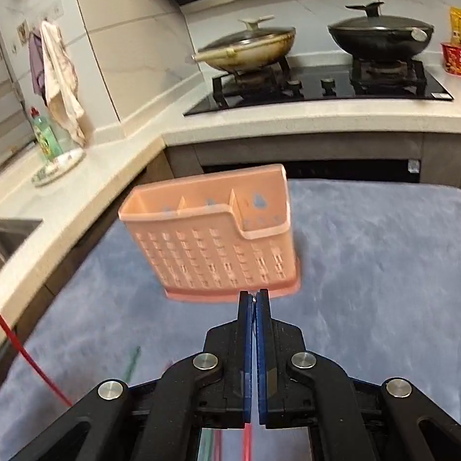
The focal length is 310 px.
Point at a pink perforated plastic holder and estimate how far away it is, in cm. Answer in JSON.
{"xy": [213, 235], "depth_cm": 31.2}
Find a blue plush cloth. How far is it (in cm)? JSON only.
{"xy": [409, 289], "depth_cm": 33.6}
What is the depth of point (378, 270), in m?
0.370
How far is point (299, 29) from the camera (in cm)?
100.3
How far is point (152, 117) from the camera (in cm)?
94.1
